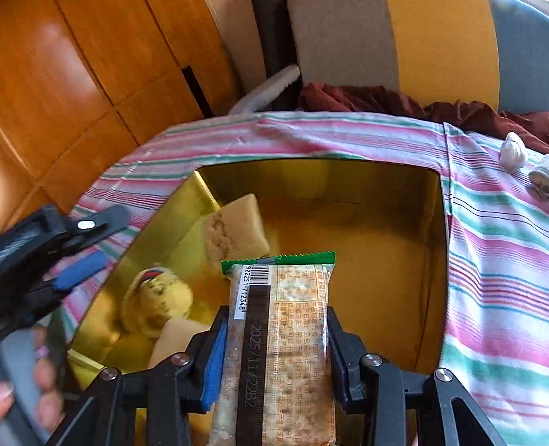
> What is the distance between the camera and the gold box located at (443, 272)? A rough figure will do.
approximately 12 cm
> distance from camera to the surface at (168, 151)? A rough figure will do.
approximately 54 cm
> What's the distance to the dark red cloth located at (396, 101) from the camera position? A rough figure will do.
approximately 40 cm
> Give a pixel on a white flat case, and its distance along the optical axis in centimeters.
can't see any white flat case
